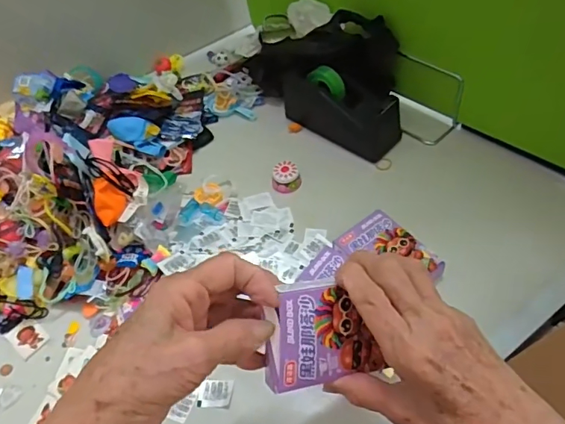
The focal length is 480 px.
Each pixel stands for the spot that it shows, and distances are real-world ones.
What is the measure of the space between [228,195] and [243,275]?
0.294 meters

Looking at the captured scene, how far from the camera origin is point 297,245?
1.717 ft

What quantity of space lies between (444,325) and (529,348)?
0.606 ft

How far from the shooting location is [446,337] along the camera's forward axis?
273 mm

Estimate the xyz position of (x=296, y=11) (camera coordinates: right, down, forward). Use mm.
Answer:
(18, -261, 623)

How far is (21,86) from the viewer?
1.880 ft

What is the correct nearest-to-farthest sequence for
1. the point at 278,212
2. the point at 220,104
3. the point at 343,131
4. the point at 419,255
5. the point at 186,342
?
the point at 186,342, the point at 419,255, the point at 278,212, the point at 343,131, the point at 220,104

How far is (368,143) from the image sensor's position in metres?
0.592

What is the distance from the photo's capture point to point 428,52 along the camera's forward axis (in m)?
0.580

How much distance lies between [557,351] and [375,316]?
0.209 m

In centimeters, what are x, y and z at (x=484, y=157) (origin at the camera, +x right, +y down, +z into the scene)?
(24.9, -6.8, 59.5)

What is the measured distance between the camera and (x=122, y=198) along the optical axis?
1.694 feet

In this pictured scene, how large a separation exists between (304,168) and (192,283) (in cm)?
35.4

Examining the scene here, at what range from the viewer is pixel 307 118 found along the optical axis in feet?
2.116

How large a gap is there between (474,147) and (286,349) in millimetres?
419

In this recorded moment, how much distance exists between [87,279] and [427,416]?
36.7 centimetres

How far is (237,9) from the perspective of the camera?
2.562 feet

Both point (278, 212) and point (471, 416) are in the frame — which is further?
point (278, 212)

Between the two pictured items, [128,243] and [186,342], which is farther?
[128,243]

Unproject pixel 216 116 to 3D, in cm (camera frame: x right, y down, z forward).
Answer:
(-9.2, -13.4, 66.6)

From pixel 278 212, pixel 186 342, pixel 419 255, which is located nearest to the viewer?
pixel 186 342

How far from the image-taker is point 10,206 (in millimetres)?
500
